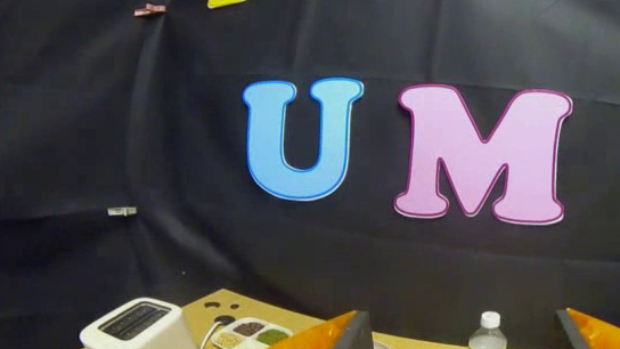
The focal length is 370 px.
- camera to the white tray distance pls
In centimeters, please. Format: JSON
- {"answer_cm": 77.6}
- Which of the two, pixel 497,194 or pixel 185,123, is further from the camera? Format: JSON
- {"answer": "pixel 185,123"}
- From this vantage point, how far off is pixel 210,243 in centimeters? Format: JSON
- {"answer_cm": 110.7}
